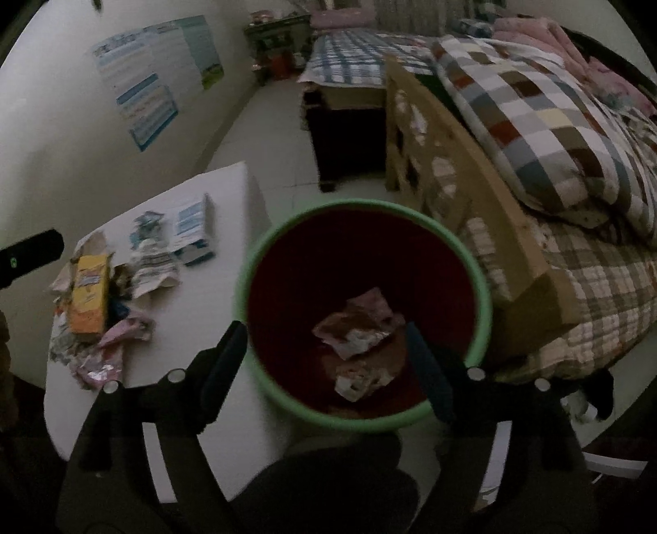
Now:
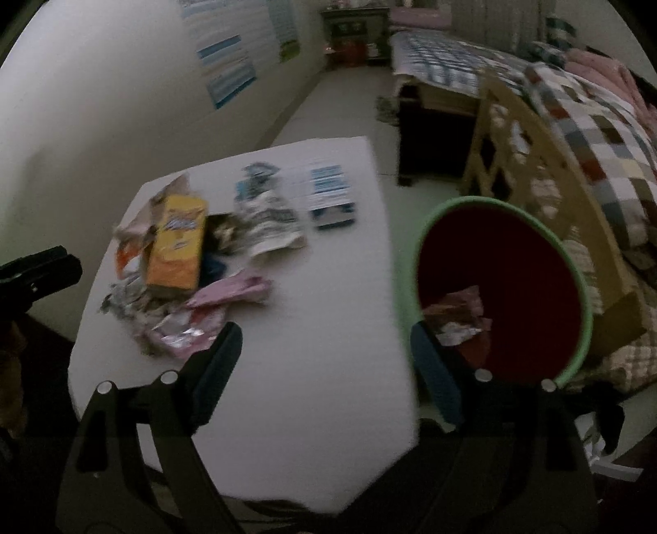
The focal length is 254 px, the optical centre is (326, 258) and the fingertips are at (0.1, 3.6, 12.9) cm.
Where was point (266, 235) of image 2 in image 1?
[141, 281]
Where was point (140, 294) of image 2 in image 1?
[72, 341]
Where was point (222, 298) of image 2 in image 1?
[114, 338]
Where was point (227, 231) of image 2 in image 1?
[123, 280]
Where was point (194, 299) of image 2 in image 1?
[101, 340]
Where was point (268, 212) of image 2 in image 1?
[143, 260]
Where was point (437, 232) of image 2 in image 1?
[289, 246]
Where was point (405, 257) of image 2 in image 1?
[240, 282]
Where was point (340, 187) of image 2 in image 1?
[196, 225]
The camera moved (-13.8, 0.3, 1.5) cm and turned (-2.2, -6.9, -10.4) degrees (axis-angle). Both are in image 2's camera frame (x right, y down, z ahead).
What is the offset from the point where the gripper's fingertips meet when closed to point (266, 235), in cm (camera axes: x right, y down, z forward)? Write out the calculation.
Same point in image 1: (141, 281)
Lens distortion: too large to triangulate
Estimated depth ~ 26.9 cm
Right of the camera ~ -6.5 cm
Down from the camera ~ -2.4 cm
From the fingertips = (right, down, depth) - fingertips = (-6.5, -2.4, 26.9) - (0.1, 3.6, 12.9) = (-6.6, -6.0, 14.0) cm
Is that point where the fingertips would close? no
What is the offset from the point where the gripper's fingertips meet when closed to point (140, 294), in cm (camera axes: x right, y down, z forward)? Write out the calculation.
Same point in image 1: (72, 341)
Lens distortion: too large to triangulate
Estimated depth ~ 24.4 cm
Right of the camera ~ -22.5 cm
Down from the camera ~ 4.4 cm
From the fingertips = (right, down, depth) - fingertips = (-22.5, 4.4, 24.4) - (0.1, 3.6, 12.9) = (-22.6, 0.8, 11.5) cm
Is that point where the fingertips would close? no
